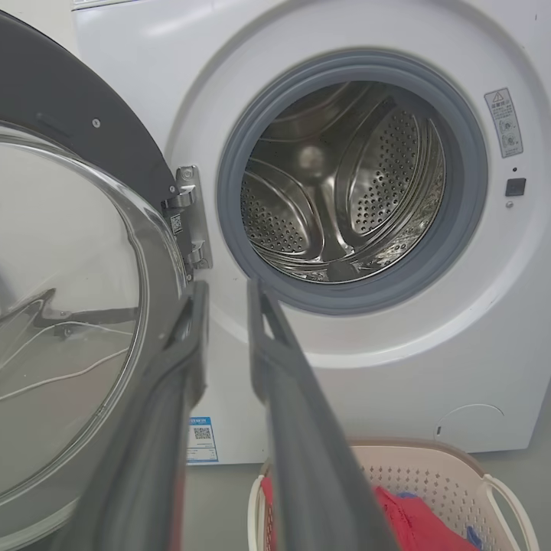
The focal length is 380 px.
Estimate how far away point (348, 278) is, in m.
0.56
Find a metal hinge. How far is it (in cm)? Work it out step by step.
Location: (184, 207)
Endpoints: (178, 169), (194, 268)
Span in the image = √((194 − 178)² + (268 − 169)²) = 100 px
True span ≈ 12.7 cm
Distance = focal length × true span / span in the image = 380 × 12.7 / 100 = 48.3 cm
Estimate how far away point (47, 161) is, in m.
0.28
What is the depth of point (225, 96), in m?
0.44
